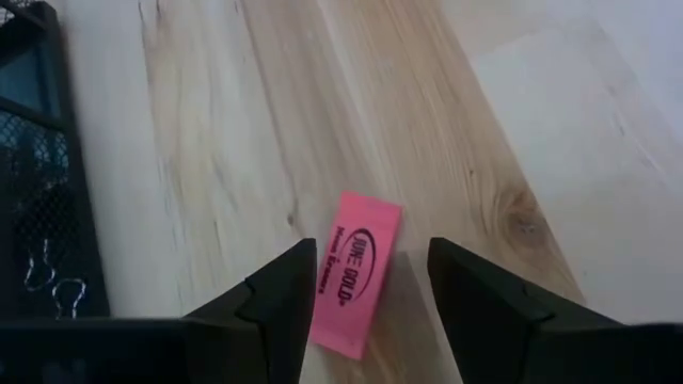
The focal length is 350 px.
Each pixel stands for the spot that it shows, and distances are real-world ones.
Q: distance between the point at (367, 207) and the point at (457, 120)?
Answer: About 45 mm, straight-line.
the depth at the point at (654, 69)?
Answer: Maybe 109 mm.
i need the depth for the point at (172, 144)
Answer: That's 148 mm.
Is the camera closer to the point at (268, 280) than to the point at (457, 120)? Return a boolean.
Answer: True
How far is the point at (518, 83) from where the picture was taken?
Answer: It's 118 mm away.
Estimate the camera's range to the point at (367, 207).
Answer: It's about 113 mm away.
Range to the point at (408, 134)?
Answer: I'd say 123 mm.
